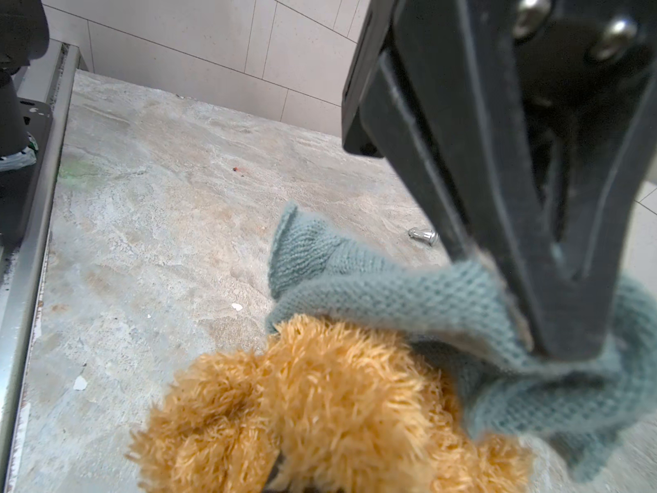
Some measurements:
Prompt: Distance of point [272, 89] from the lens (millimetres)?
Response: 620 mm

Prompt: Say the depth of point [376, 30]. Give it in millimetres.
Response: 82 mm

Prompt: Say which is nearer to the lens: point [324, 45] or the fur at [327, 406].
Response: the fur at [327, 406]

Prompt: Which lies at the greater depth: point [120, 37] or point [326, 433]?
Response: point [120, 37]

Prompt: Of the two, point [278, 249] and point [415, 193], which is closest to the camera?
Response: point [415, 193]

